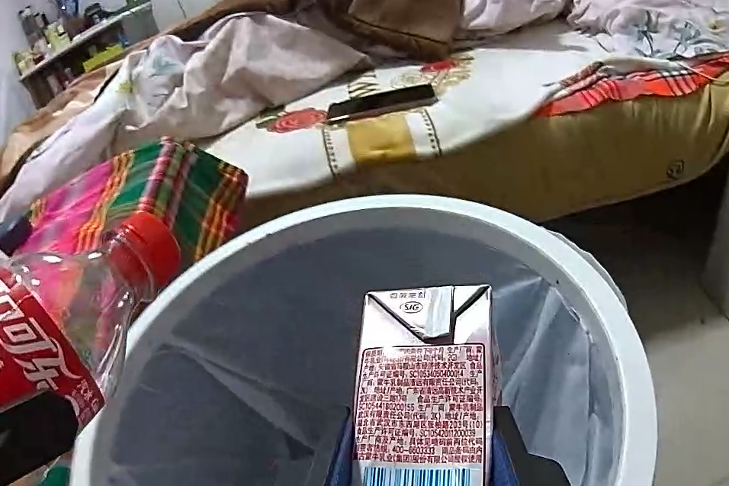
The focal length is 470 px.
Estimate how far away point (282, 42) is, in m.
0.694
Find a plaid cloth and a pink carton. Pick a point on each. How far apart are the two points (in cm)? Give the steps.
Plaid cloth: at (596, 86), depth: about 56.3 cm
Pink carton: at (426, 397), depth: about 11.1 cm
Offset in the image plane: about 40.9 cm
Depth offset = 56.3 - 11.1 = 45.2 cm
Straight-line distance = sqrt(offset in the image plane^2 + depth offset^2) = sqrt(40.9^2 + 45.2^2) = 61.0 cm
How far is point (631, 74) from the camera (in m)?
0.568
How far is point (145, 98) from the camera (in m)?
0.612
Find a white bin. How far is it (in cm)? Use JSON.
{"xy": [240, 365], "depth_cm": 25.7}
